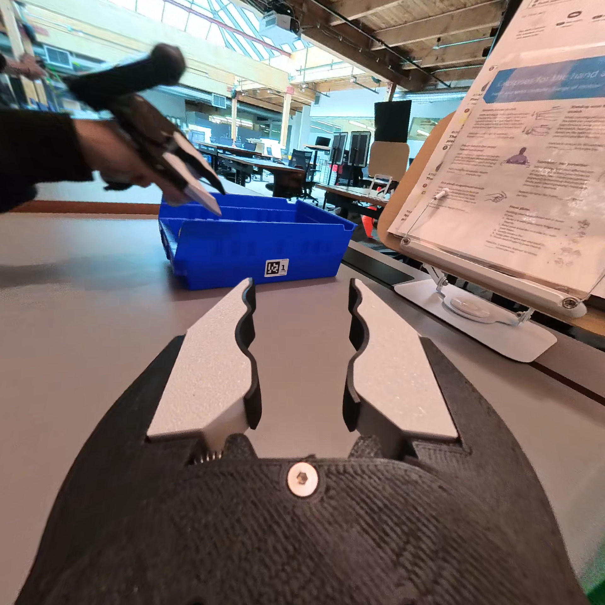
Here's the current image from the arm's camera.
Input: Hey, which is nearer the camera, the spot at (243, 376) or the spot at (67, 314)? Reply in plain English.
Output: The closer one is the spot at (243, 376).
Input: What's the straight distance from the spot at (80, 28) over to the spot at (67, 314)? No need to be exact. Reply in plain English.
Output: Just about 713 cm.
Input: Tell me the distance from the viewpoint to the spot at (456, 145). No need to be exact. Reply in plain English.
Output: 38 cm.
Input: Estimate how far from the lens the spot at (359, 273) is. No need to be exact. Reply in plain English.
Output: The depth is 53 cm.
